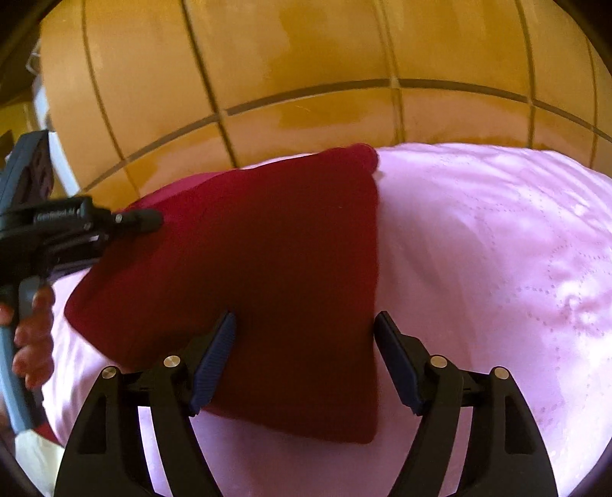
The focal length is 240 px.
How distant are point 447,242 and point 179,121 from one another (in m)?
0.633

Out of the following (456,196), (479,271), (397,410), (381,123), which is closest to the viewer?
(397,410)

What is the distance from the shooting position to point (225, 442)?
11.0cm

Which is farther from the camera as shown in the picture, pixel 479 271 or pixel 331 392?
pixel 479 271

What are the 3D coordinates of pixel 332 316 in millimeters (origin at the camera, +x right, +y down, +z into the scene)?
(16, 35, 136)

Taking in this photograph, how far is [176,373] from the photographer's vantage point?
0.069 metres

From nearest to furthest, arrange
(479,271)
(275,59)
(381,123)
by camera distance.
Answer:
(479,271), (275,59), (381,123)

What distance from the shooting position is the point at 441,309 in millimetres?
153

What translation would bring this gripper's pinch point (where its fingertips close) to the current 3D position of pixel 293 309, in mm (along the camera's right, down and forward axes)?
(-9, -4, 12)

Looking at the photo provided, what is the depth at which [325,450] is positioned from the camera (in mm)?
102

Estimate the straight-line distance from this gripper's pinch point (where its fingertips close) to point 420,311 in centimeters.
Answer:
9.0

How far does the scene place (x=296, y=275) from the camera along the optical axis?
0.153 meters

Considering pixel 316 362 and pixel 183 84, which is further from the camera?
pixel 183 84

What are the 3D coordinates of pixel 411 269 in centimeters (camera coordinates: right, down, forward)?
(9.1, 1.1, 18.7)

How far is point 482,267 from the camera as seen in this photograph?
165mm

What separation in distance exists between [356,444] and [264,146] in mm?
575

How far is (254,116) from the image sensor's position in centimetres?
46.5

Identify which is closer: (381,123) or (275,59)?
(275,59)

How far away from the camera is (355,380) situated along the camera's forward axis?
11.8 cm

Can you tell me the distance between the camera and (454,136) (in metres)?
0.421

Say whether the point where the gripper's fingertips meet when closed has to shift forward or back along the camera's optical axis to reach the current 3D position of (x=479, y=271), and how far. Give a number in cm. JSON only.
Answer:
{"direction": "forward", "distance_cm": 3.4}

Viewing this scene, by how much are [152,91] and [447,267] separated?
2.363ft

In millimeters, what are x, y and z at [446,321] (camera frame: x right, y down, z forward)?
(103, 47, 145)

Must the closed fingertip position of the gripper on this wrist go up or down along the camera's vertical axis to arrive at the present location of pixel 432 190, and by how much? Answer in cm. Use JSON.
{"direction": "up", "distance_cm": 12.2}

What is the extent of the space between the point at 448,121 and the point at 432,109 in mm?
48

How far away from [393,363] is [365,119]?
50.3 centimetres

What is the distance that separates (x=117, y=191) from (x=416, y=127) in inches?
37.89
